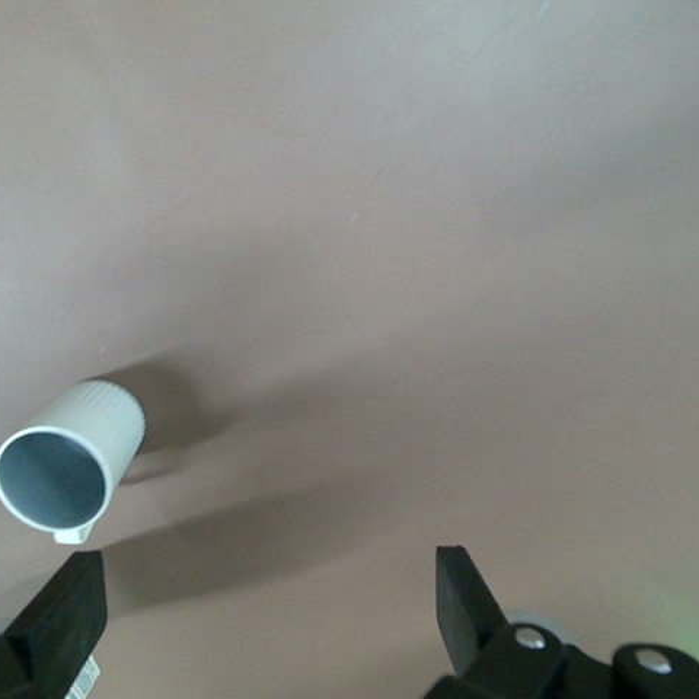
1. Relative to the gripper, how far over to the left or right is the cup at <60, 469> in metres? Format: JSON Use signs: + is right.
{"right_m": -0.184}
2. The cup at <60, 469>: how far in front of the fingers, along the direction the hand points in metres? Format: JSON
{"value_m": 0.273}
